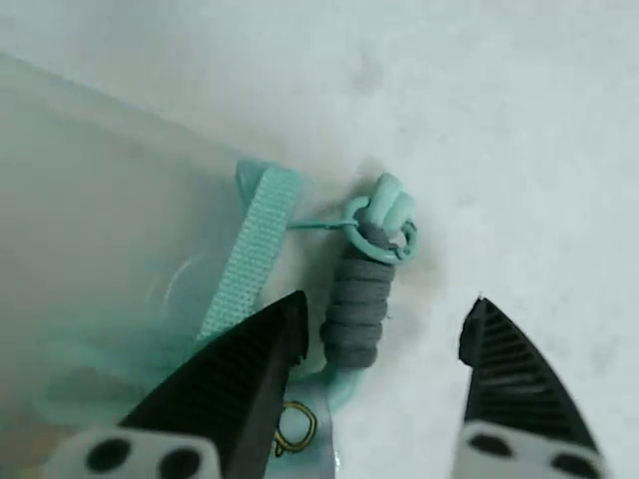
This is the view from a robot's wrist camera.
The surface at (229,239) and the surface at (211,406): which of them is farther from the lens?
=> The surface at (229,239).
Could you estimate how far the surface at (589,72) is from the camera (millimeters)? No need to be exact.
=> About 150 millimetres.
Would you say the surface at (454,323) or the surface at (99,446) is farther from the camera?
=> That's the surface at (454,323).
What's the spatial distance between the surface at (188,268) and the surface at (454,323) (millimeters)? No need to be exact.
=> It comes to 87 millimetres.
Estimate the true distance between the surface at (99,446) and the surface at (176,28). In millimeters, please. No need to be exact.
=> Looks like 116 millimetres.
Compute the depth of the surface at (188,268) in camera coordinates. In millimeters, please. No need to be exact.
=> I'd estimate 139 millimetres.
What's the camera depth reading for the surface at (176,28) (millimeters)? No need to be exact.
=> Its depth is about 137 millimetres.
